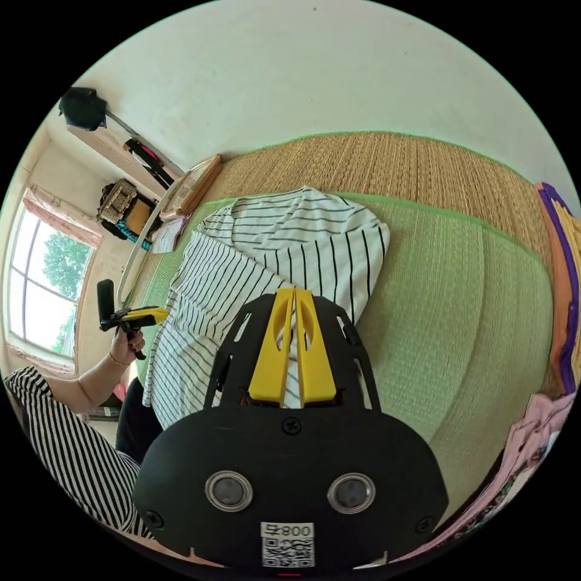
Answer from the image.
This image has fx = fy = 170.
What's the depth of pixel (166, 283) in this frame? About 58.3 cm.
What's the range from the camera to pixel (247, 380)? About 6.3 cm.
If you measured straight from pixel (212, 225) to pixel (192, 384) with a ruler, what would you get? About 47.8 cm.
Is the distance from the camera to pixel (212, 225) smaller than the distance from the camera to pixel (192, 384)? No.
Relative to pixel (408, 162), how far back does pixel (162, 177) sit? About 56.5 cm.
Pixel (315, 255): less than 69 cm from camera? Yes.
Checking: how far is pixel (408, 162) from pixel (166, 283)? About 87.7 cm.
